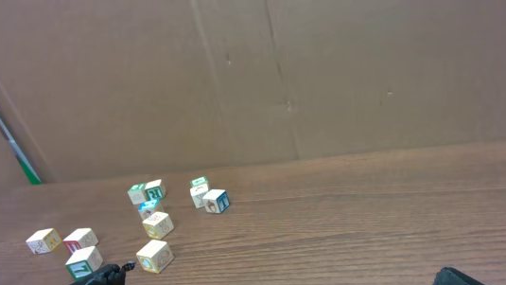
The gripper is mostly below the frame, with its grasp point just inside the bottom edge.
Relative to the gripper, the white-faced cube at (84, 261) is on the left.
The axial distance from the jaws to the white-faced cube at (84, 261) is twenty-six centimetres.
